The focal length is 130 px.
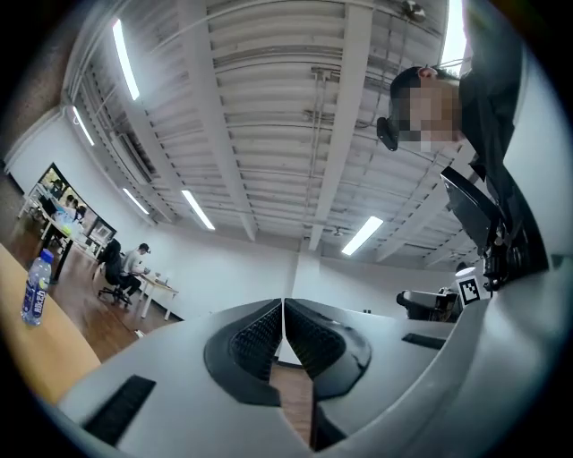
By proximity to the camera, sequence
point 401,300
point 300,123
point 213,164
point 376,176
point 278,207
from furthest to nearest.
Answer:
1. point 278,207
2. point 213,164
3. point 376,176
4. point 300,123
5. point 401,300

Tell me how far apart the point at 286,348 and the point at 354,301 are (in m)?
1.832

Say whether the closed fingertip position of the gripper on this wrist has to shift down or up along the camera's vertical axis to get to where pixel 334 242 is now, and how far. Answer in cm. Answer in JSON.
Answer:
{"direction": "down", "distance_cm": 32.9}

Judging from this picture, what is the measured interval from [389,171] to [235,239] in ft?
12.152

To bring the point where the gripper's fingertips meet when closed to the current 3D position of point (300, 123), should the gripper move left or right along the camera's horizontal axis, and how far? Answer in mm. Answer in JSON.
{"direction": "right", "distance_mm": 164}

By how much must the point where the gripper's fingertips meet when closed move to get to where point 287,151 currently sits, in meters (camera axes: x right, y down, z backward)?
(0.017, -1.111, -1.609)

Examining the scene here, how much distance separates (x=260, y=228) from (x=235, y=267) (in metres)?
1.196

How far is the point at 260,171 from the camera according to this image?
2085 mm

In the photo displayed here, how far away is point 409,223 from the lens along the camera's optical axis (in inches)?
80.94

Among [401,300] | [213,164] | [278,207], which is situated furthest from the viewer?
[278,207]

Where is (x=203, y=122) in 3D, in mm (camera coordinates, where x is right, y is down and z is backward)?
(-983, -1262, -1227)

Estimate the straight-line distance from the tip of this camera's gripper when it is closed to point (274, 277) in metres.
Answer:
3.257

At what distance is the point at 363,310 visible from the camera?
2.635 metres

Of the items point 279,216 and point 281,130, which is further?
point 279,216

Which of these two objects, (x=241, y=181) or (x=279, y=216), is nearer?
(x=241, y=181)

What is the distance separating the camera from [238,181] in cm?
219.6

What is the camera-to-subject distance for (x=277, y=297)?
290.9 centimetres

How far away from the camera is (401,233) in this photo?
2.290 m

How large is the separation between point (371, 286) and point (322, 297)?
4.254 feet

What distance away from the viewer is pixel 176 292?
7.867 feet

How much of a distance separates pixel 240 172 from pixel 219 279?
8.506 feet

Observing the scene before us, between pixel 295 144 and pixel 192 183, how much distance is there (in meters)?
2.445

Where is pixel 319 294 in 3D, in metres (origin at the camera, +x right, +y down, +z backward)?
(0.769, 1.549, -2.909)

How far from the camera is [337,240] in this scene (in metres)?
3.249

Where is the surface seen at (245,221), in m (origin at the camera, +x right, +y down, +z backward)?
(-0.874, -0.148, -2.872)

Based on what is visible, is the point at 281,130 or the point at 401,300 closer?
the point at 401,300

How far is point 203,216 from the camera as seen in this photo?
2518 millimetres
